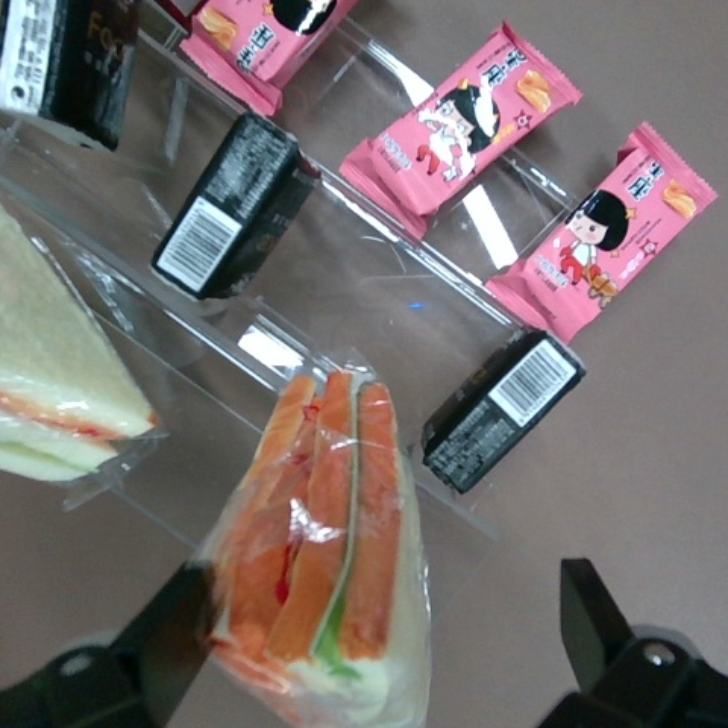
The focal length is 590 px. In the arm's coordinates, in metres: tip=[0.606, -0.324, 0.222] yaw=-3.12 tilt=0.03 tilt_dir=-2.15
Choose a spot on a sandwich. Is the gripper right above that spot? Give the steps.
Sandwich: pixel (326, 548)
Going straight down, the gripper lands at: (394, 565)
Error right in the picture ≈ -0.017 m
Error up in the picture ≈ 0.006 m
Picture right, in the arm's axes = (cos(yaw), sin(yaw)) = (cos(-3.12), sin(-3.12)) = (-1.000, -0.022)
Picture up, in the arm's axes = (-sin(yaw), cos(yaw)) = (0.022, -1.000)
Move = error right * picture right + error up * picture up = -0.017 * (-1.000, -0.022) + 0.006 * (0.022, -1.000) = (0.017, -0.006) m
Goal = tip + move = (0.606, -0.324) + (0.017, -0.006) = (0.623, -0.330) m
Length of the move = sqrt(0.017^2 + (-0.006)^2) = 0.018 m
Lined up (within 0.02 m)? 0.018 < 0.02, so yes
